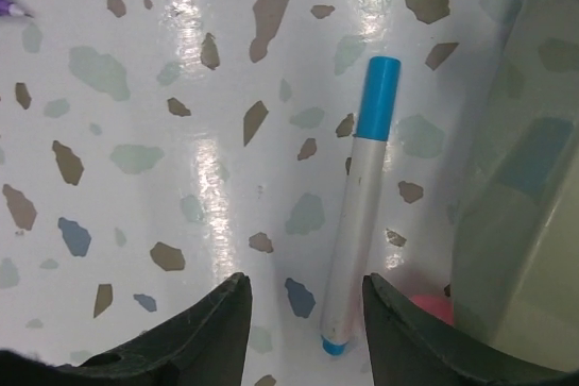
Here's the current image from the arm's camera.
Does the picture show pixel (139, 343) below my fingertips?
yes
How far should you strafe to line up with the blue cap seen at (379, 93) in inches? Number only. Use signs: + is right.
1.1
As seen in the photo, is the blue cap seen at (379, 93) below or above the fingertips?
above
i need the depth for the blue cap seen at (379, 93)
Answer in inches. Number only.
6.2
